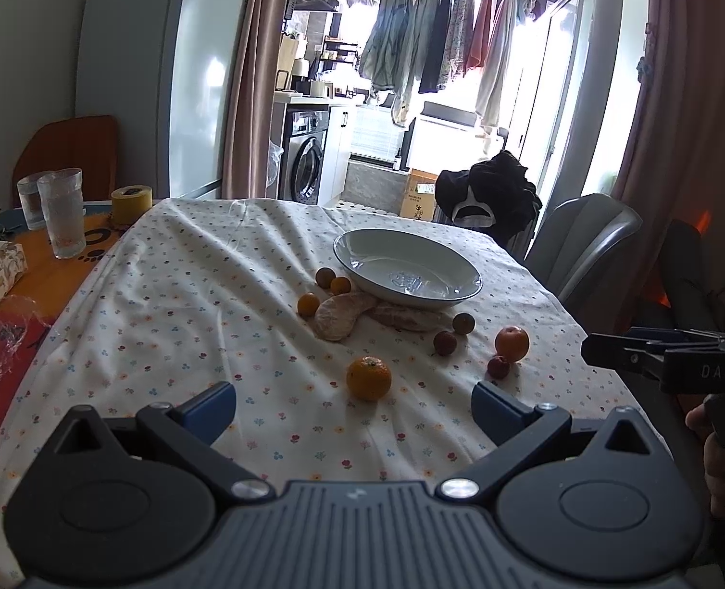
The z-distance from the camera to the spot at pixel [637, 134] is 0.89 m.
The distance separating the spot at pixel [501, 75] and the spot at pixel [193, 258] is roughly 2.13 m.
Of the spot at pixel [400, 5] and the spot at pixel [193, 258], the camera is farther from the spot at pixel [400, 5].
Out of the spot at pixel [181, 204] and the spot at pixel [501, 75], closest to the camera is the spot at pixel [181, 204].
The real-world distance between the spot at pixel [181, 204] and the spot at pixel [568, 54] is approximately 1.87 m.
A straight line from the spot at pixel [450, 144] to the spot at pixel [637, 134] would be 1.96 m long.
